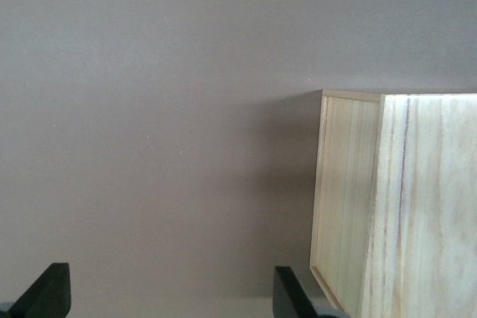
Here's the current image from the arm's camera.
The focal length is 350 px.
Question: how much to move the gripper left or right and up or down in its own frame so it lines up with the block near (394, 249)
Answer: In the gripper's own frame, pointing the fingers straight at the block near (394, 249) calls for a shift of 26.7 cm right and 8.3 cm down.

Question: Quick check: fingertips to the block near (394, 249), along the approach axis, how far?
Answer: The axial distance from the jaws to the block near (394, 249) is 27.1 cm.

